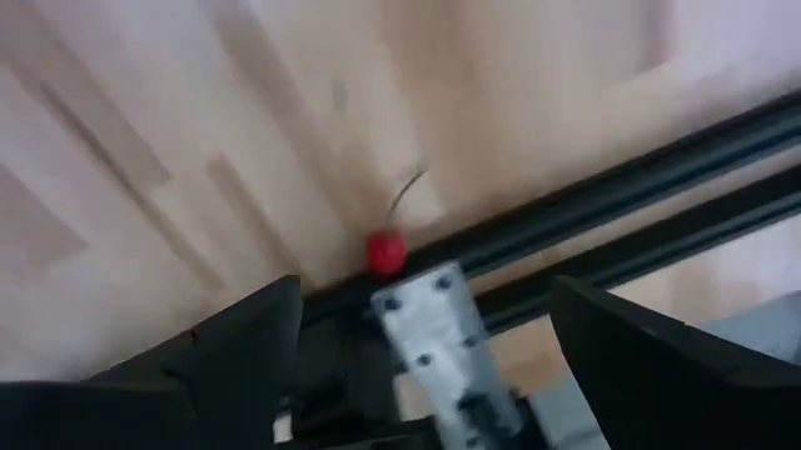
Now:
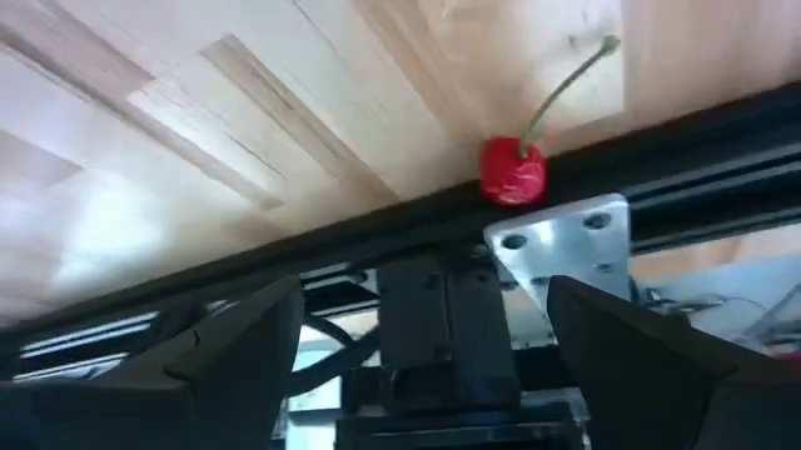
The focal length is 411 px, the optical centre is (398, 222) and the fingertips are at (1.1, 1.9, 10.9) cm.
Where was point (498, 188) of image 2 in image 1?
[377, 260]
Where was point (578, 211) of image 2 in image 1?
[431, 274]
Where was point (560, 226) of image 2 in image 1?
[421, 288]
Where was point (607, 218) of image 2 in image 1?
[451, 277]
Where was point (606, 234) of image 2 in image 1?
[454, 297]
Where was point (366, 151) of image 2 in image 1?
[291, 240]
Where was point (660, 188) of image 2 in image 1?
[480, 257]
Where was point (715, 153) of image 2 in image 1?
[504, 231]
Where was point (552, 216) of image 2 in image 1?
[414, 279]
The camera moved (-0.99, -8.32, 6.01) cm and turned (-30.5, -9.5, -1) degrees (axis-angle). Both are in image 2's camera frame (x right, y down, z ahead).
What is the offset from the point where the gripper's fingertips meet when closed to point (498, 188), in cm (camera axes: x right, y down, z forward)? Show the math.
In image 1: (377, 260)
Lens distortion: small
Without the rotation = (377, 260) rotated by (30.5, 9.5, 1) degrees = (450, 28)
Parallax in y = 28 - 188 = -160 px
Pixels from centre = 28 - 222 = -194 px
Depth = (focal length * move down - pixels from centre * move ahead) / parallax = (411 * (-8.32) - (-194) * 6.01) / (-160) = (-3419.52 - (-1165.94)) / (-160) = -2253.58 / (-160) = 14.1 cm
Right of the camera = (x - centre x) * depth / focal length = (498 - 398) * 14.1 / 411 = 3.4 cm
Down from the camera = (y - centre y) * depth / focal length = (188 - 222) * 14.1 / 411 = -1.2 cm
From the fingertips = (right, down, depth) - fingertips = (3.4, -1.2, 14.1) - (1.1, 1.9, 10.9) = (2.3, -3.1, 3.2) cm
If I closed now, would that point be between the fingertips? no
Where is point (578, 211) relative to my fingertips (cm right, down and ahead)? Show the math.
In image 1: (431, 274)
Lens distortion: small
Without the rotation = (431, 274) rotated by (30.5, 9.5, 1) degrees = (510, 44)
Parallax in y = 44 - 211 = -167 px
Pixels from centre = 44 - 222 = -178 px
Depth = (focal length * move down - pixels from centre * move ahead) / parallax = (411 * (-8.32) - (-178) * 6.01) / (-167) = (-3419.52 - (-1069.78)) / (-167) = -2349.74 / (-167) = 14.1 cm
Right of the camera = (x - centre x) * depth / focal length = (578 - 398) * 14.1 / 411 = 6.2 cm
Down from the camera = (y - centre y) * depth / focal length = (211 - 222) * 14.1 / 411 = -0.4 cm
From the fingertips = (right, down, depth) - fingertips = (6.2, -0.4, 14.1) - (1.1, 1.9, 10.9) = (5.1, -2.3, 3.2) cm
If I closed now, would that point be between the fingertips? no
